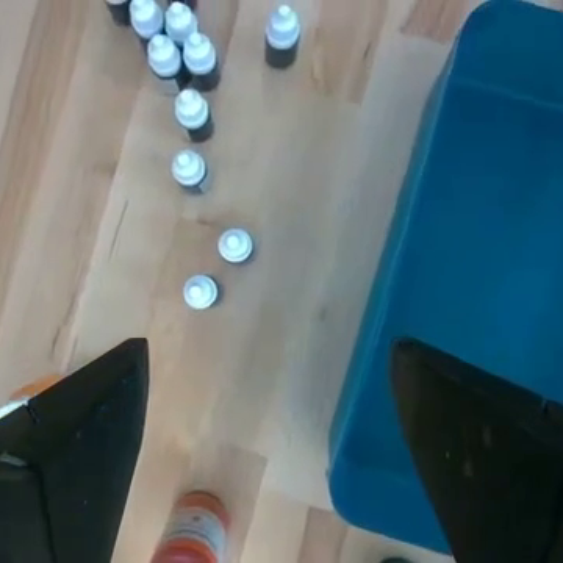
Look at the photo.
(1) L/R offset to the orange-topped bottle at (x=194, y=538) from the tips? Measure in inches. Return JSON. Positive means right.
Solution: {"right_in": -1.1}
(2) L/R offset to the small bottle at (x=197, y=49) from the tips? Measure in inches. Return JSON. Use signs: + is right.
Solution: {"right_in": -1.1}
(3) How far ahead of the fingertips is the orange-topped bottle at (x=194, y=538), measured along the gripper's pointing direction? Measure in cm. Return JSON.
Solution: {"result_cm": 9.2}
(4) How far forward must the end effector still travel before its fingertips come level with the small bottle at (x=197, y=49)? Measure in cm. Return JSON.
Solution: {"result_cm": 20.1}
